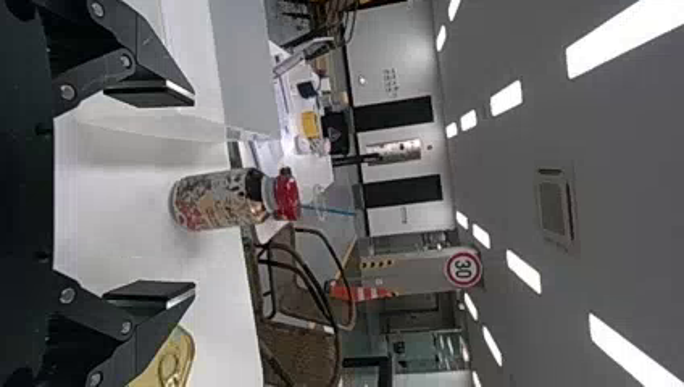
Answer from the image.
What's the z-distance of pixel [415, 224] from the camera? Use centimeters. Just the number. 853.6
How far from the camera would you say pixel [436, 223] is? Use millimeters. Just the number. 8522
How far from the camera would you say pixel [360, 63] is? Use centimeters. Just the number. 788.7
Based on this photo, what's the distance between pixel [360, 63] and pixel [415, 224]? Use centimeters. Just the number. 399.5
